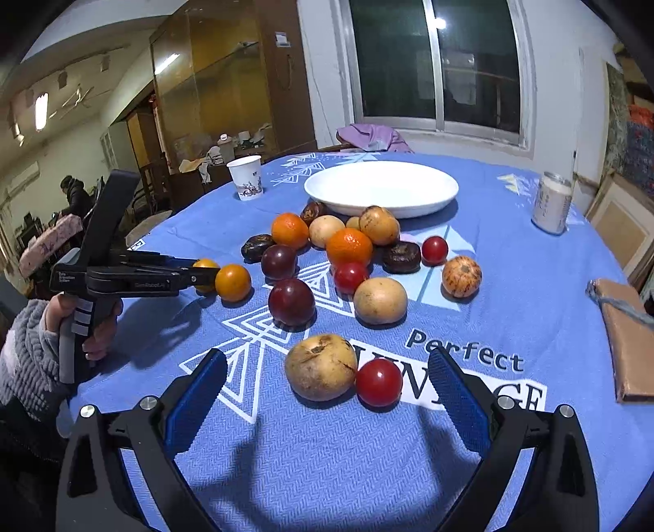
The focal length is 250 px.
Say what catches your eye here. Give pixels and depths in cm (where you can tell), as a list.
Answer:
- can [552, 203]
- small red fruit [379, 388]: 13.8 cm
- brown packet [626, 340]
- tan fruit [321, 366]: 14.0 cm

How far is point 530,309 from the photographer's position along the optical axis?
0.604 feet

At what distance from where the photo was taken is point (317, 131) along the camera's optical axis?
1481mm

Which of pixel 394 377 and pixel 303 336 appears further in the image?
pixel 303 336

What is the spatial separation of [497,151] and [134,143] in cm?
481.8

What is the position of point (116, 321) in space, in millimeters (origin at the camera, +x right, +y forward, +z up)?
(-204, 175, -40)

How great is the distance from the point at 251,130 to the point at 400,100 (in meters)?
1.058

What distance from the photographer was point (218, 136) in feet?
5.102

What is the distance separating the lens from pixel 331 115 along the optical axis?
1.369m

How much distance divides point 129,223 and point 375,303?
2536mm

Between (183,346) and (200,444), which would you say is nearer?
(200,444)

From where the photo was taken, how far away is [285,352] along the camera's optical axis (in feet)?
0.620

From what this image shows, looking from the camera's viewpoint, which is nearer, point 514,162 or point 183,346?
point 183,346

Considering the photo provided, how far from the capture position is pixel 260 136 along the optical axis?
1.440 metres

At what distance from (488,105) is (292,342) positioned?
1.640 metres

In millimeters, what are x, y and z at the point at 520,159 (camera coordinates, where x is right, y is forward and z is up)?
(1084, 990, 673)

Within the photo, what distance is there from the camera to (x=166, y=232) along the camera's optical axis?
413mm

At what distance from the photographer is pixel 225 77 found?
1108 mm
